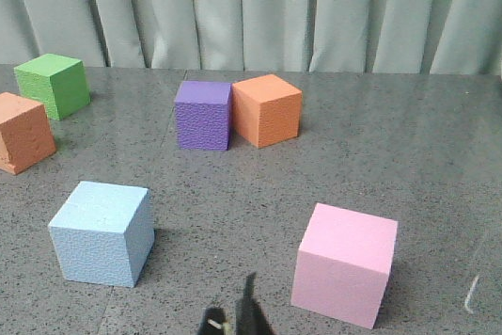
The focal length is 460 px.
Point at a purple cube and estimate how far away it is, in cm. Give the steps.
Location: (202, 103)
Edges: (200, 148), (204, 82)
Apparent size = √((204 - 200)² + (148 - 82)²) = 66 px
Physical size ≈ 7.7 cm
Distance from the camera = focal length · physical size / apparent size = 460 · 7.7 / 66 = 53.7 cm
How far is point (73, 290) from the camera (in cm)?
37.6
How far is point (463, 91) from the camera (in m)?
0.674
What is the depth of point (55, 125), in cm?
59.5
